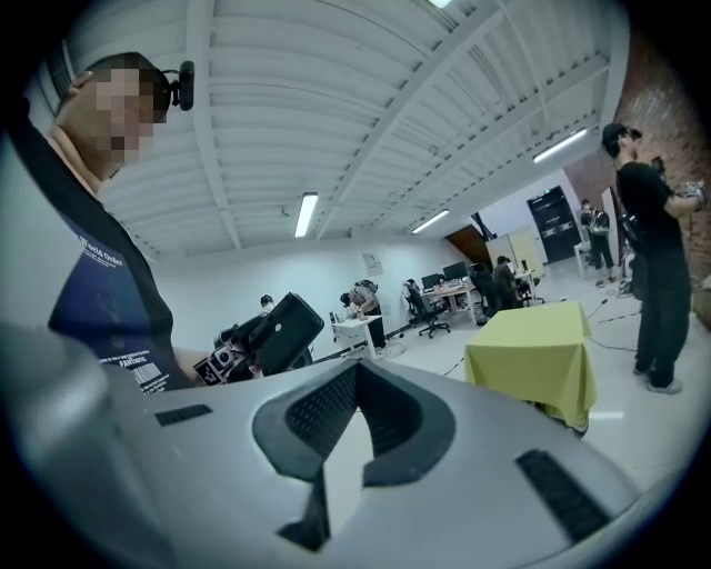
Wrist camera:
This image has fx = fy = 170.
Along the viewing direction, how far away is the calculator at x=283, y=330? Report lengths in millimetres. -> approx. 243 millimetres
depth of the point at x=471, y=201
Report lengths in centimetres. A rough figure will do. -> approx. 378 centimetres
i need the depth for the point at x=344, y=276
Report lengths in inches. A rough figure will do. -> approx. 157 inches
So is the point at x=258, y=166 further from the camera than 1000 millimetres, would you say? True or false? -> true
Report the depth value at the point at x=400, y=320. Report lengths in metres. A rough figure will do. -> approx. 4.33 metres
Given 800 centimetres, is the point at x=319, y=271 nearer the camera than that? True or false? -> true
